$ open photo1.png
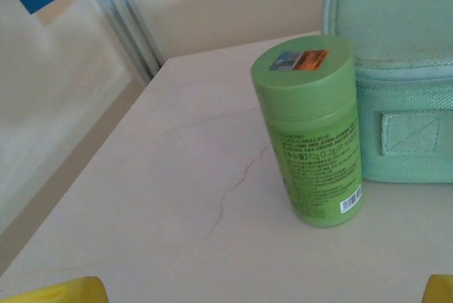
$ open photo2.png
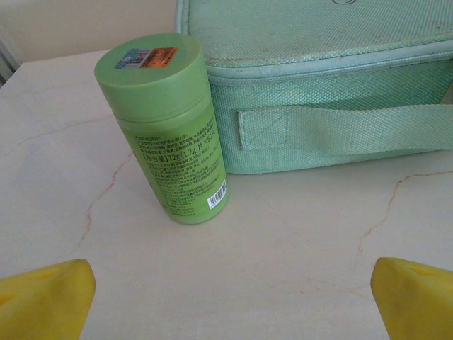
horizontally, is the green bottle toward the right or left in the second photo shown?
left
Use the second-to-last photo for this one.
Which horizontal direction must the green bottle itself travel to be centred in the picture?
left
